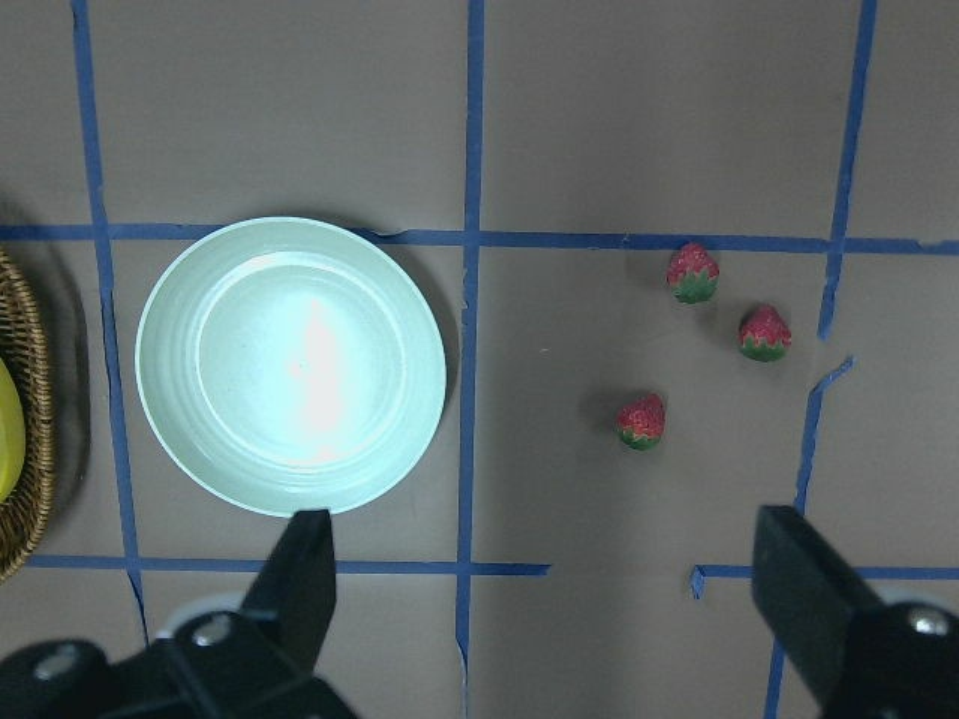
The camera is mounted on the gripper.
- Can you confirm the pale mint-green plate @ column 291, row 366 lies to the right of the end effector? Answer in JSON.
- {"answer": false}
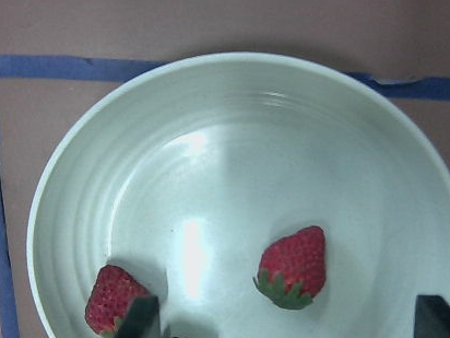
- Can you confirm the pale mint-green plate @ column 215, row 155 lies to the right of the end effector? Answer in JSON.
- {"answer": false}
